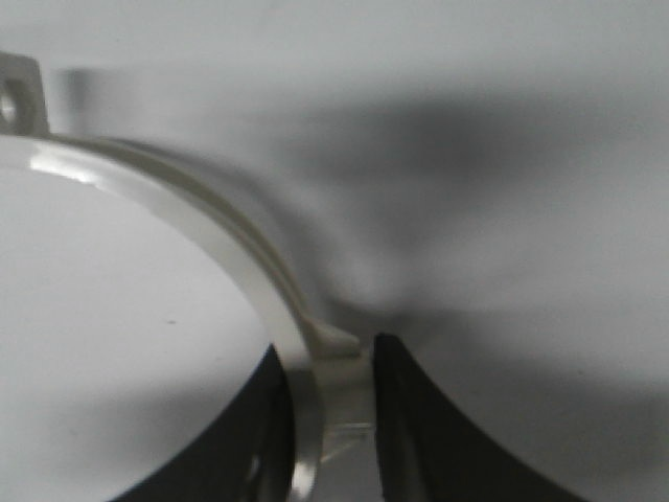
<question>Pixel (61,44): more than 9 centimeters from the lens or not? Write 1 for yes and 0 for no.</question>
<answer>1</answer>
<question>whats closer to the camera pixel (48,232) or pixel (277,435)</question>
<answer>pixel (277,435)</answer>
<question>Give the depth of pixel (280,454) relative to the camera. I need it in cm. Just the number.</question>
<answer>7.1</answer>
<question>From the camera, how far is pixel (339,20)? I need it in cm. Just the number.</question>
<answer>12.3</answer>
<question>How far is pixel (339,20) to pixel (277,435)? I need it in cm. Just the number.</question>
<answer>9.4</answer>
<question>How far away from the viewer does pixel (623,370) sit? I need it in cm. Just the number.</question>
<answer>13.2</answer>
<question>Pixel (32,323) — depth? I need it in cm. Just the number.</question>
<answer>13.1</answer>
